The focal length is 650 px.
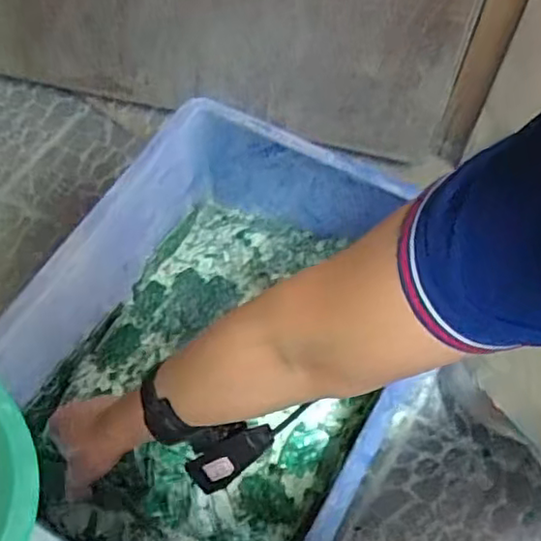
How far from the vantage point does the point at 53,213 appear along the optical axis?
0.854 metres

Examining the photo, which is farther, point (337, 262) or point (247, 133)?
point (247, 133)

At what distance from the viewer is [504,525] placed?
0.657 metres

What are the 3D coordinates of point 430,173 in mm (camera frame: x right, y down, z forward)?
(216, -128, 893)

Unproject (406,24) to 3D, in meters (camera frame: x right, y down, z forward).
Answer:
(0.144, -0.257, 0.716)

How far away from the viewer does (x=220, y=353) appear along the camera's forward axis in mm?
415

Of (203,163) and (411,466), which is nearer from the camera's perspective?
(411,466)

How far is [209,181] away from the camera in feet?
2.657

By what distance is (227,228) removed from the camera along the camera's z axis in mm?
816

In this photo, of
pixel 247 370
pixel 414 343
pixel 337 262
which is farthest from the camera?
pixel 247 370

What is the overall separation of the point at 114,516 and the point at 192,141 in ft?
1.336

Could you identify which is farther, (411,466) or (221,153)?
(221,153)

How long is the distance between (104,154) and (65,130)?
6.7cm

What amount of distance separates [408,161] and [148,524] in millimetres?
570

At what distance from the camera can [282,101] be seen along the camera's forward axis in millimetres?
839

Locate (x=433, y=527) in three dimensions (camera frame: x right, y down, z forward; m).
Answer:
(0.171, 0.271, 0.653)

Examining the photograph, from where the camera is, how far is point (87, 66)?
90.4 cm

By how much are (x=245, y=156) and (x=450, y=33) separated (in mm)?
254

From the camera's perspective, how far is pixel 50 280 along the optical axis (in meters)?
0.622

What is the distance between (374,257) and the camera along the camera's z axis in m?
0.344

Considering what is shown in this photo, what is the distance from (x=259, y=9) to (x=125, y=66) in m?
0.216

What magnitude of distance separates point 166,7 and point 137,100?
6.65 inches

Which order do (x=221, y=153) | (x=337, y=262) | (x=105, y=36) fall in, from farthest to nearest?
(x=105, y=36), (x=221, y=153), (x=337, y=262)
